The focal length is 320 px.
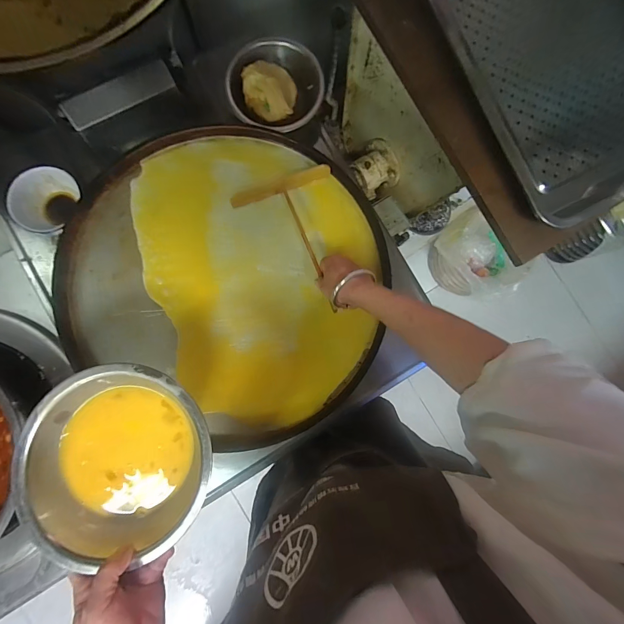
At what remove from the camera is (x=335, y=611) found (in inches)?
7.56

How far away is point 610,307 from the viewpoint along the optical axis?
133.1 cm

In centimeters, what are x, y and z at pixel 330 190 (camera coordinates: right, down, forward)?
(3.2, -21.1, 54.7)

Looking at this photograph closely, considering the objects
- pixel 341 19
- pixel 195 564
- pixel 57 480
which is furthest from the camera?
pixel 195 564

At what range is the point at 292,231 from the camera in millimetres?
552

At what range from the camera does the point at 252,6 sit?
0.652 metres

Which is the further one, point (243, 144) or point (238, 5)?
point (238, 5)

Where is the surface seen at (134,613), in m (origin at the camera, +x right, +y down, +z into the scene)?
(-0.160, 0.271, 0.284)

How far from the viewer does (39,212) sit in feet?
1.802

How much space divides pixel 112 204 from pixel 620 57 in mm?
848

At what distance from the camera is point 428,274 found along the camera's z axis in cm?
139.3

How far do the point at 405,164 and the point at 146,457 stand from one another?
756 mm

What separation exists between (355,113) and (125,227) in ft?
1.842

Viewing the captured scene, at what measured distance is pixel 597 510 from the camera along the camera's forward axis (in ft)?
0.552

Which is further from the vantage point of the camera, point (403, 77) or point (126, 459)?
point (403, 77)

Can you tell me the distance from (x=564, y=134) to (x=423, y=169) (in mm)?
276

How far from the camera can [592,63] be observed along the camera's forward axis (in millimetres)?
485

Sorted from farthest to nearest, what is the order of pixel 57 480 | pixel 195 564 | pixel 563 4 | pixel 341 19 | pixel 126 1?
pixel 195 564
pixel 341 19
pixel 563 4
pixel 126 1
pixel 57 480

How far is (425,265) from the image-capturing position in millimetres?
1374

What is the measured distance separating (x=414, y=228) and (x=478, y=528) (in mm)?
888

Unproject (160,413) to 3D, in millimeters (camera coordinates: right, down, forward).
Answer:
(-172, 115, 358)

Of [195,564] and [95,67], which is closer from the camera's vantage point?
[95,67]

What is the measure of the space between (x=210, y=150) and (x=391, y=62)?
421mm
